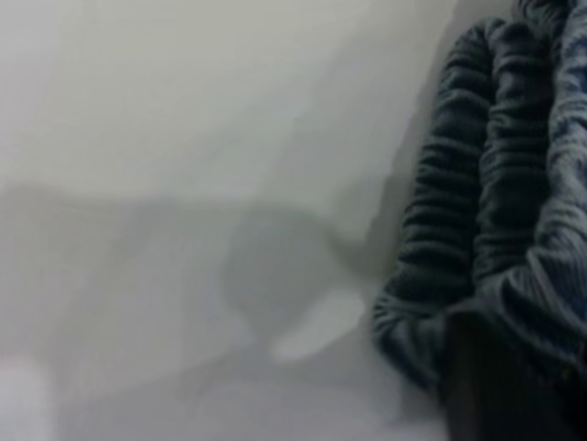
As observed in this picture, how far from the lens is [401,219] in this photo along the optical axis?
0.164 meters

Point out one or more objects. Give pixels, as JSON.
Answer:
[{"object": "gathered waistband", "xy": [477, 183]}]

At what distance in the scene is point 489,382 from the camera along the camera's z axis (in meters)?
0.096

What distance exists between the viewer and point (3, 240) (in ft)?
0.534

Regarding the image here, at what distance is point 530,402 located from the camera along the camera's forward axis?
0.093 m

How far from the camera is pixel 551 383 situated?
10.6 centimetres

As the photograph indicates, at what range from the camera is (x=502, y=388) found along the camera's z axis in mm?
95

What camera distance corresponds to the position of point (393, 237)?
16.3 cm

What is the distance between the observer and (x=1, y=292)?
15.8 centimetres
